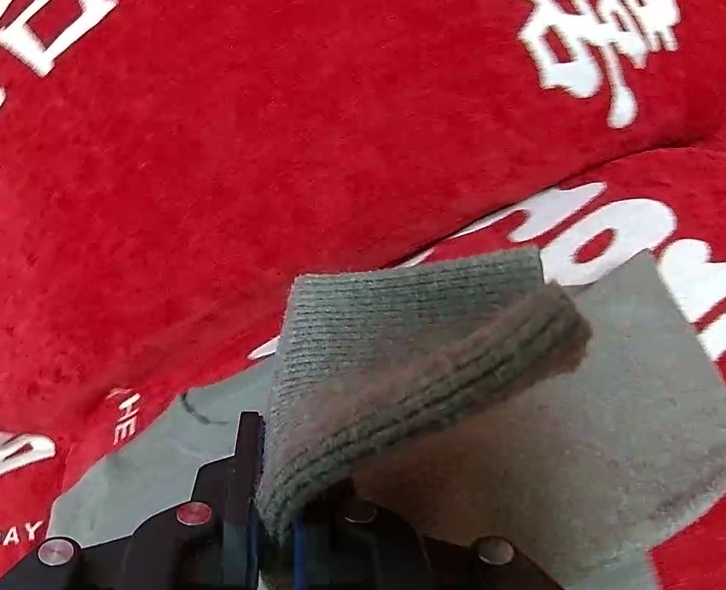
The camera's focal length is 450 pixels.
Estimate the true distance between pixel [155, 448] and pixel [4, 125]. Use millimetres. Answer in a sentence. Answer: The real-world distance between pixel [155, 448] and pixel [4, 125] is approximately 305 millimetres.
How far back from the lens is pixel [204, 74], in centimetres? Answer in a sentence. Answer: The distance between the lens and pixel [204, 74] is 25.2 centimetres.
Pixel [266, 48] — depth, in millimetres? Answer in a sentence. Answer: The distance from the camera to pixel [266, 48] is 251 millimetres.
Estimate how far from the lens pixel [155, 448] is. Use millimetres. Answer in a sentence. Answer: Pixel [155, 448] is at a depth of 342 millimetres.
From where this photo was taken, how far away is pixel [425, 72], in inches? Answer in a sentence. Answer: Pixel [425, 72] lies at roughly 10.4 inches from the camera.
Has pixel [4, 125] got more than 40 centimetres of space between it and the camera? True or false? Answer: False
